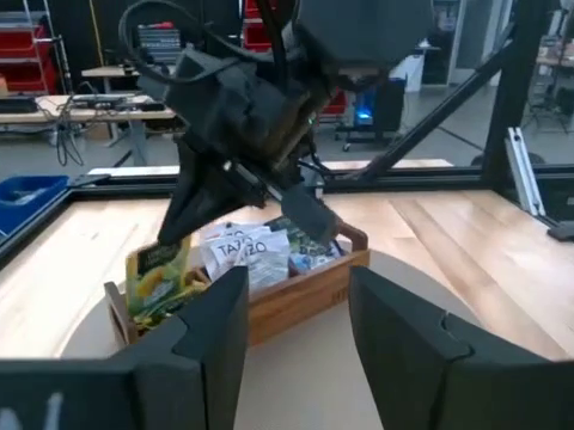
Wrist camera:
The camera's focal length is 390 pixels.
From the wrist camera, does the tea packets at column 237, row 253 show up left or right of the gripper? left
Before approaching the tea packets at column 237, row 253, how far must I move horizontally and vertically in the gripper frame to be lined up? left 36 millimetres / down 91 millimetres
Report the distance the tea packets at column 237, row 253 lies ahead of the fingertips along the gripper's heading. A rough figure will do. 216 millimetres
